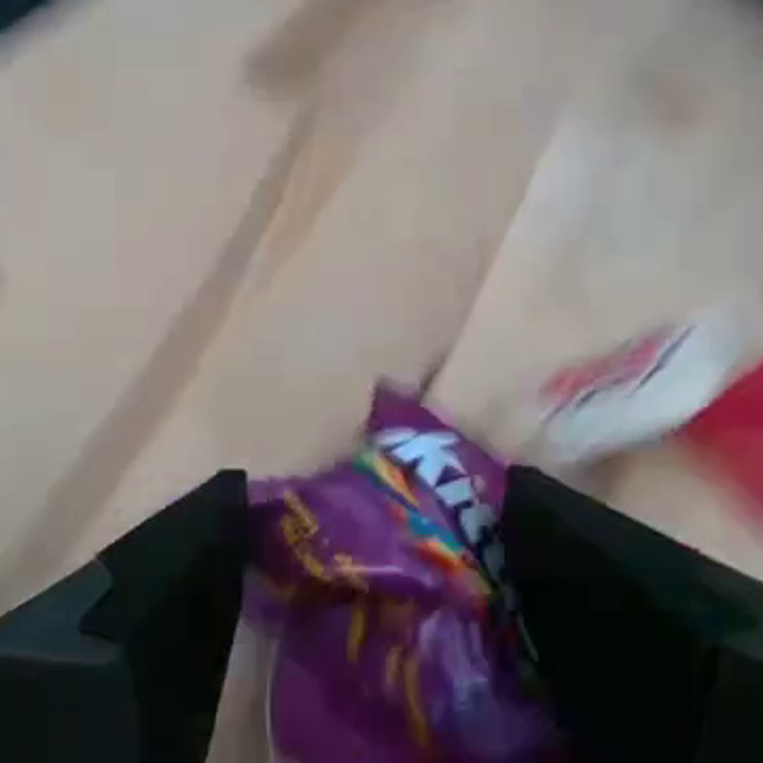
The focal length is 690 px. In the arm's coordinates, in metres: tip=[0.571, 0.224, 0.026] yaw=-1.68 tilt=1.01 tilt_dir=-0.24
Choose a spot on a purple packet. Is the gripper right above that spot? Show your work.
Purple packet: pixel (407, 556)
Going straight down, the gripper lands at: (380, 499)
Gap right in the picture ≈ 0.000 m
Gap up in the picture ≈ -0.015 m
Picture right, in the arm's axes = (cos(yaw), sin(yaw)) = (cos(-1.68), sin(-1.68)) = (-0.109, -0.994)
Picture up, in the arm's axes = (-sin(yaw), cos(yaw)) = (0.994, -0.109)
Move = gap right × picture right + gap up × picture up = 0.000 × (-0.109, -0.994) + (-0.015) × (0.994, -0.109) = (-0.015, 0.002) m
Goal = tip + move = (0.571, 0.224) + (-0.015, 0.002) = (0.556, 0.226) m
Length of the move = √((-0.015)² + 0.002²) = 0.015 m
Lined up (within 0.02 m)? 0.015 < 0.02, so yes
